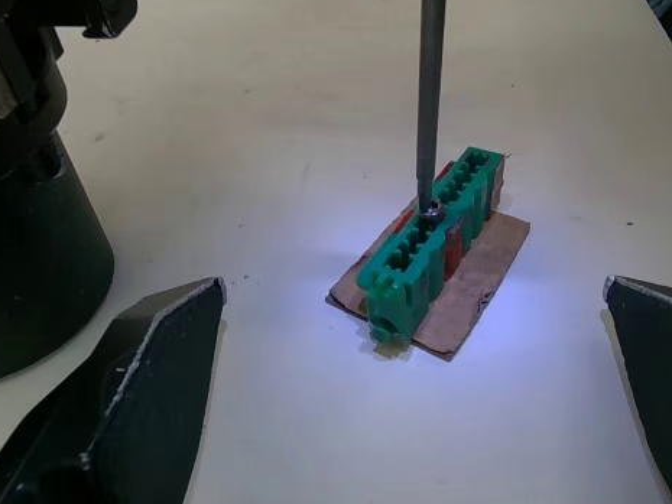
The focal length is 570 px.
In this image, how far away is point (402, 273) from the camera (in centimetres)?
10.2

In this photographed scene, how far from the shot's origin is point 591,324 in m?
0.11

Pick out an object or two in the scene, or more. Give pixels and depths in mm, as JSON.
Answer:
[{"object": "small green-and-brown block", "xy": [431, 241], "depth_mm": 107}]

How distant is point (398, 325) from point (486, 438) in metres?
0.03

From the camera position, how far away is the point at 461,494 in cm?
8.7

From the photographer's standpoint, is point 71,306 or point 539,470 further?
point 71,306

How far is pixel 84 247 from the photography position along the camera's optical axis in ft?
0.36

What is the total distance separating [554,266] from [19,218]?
0.10m

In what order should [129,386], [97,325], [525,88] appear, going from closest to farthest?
[129,386] → [97,325] → [525,88]

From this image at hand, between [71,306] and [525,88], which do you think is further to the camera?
[525,88]

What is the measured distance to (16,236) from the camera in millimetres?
92

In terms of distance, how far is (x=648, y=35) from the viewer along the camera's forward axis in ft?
0.64

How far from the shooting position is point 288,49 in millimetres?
194

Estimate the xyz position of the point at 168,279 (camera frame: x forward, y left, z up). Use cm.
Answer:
(12.3, 3.5, -0.6)

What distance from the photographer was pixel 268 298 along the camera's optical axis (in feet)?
0.39

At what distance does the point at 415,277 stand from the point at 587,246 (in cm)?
4.6

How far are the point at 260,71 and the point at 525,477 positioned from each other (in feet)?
0.47

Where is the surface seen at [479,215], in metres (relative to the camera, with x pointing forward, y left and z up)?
(0.120, -0.030, 0.008)
